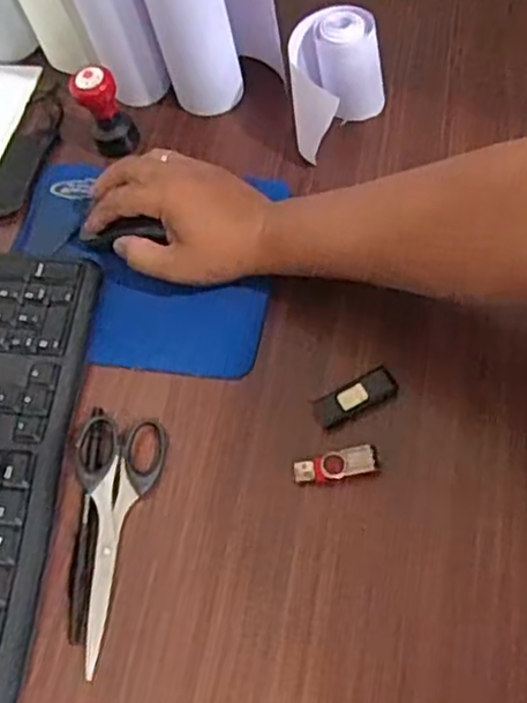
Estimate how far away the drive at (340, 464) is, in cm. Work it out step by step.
Opposite edges: (292, 475), (377, 457)
Real size across the line of sight ~ 5.5 cm
Size in the image = sqrt((377 - 292)**2 + (475 - 457)**2) = 87 px
Focal length ~ 780 px
Distance from the camera = focal length * real size / size in the image = 780 * 5.5 / 87 = 49.3 cm
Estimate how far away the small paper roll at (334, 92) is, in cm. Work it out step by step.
Opposite edges: (298, 23), (314, 164)
Real size across the line of sight ~ 11.4 cm
Size in the image = sqrt((314 - 298)**2 + (164 - 23)**2) = 142 px
Distance from the camera = focal length * real size / size in the image = 780 * 11.4 / 142 = 62.6 cm
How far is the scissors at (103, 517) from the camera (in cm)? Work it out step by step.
Opposite edges: (150, 419), (85, 680)
Real size across the line of sight ~ 16.8 cm
Size in the image = sqrt((150 - 85)**2 + (680 - 419)**2) = 269 px
Distance from the camera = focal length * real size / size in the image = 780 * 16.8 / 269 = 48.7 cm
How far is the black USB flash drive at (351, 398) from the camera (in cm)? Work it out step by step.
Opposite edges: (316, 420), (394, 377)
Real size across the line of sight ~ 6.0 cm
Size in the image = sqrt((394 - 316)**2 + (420 - 377)**2) = 89 px
Distance from the camera = focal length * real size / size in the image = 780 * 6.0 / 89 = 52.6 cm
